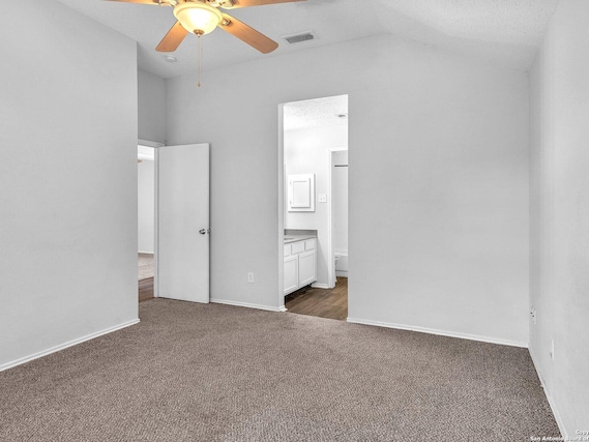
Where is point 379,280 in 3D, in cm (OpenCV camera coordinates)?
(80, 56, 363)

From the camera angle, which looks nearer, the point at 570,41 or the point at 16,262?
the point at 570,41

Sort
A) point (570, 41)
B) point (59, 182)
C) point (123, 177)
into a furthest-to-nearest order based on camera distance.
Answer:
point (123, 177)
point (59, 182)
point (570, 41)

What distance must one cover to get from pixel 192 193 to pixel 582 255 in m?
3.80

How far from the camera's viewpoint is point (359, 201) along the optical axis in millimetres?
3692

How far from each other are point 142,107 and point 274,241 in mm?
2230

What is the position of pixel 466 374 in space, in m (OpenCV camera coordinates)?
(1.16, 1.03, 2.59)

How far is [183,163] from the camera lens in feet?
14.9

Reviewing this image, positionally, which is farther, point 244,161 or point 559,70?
point 244,161

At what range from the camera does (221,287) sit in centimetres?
445

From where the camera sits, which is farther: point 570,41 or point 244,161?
point 244,161

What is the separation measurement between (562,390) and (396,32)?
9.73 feet

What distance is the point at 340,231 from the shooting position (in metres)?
6.72

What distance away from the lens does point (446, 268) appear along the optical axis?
3.37 m

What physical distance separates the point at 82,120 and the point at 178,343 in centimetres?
205

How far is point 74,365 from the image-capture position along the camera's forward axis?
2710mm

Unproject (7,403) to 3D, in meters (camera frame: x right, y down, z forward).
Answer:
(-1.66, 1.05, 2.17)

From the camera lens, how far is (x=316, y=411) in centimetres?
210

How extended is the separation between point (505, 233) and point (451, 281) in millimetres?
587

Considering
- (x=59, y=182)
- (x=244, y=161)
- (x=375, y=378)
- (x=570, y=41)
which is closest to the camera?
(x=570, y=41)

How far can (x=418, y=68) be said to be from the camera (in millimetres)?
3442

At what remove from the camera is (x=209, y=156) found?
446 cm

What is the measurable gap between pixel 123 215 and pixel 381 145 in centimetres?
254
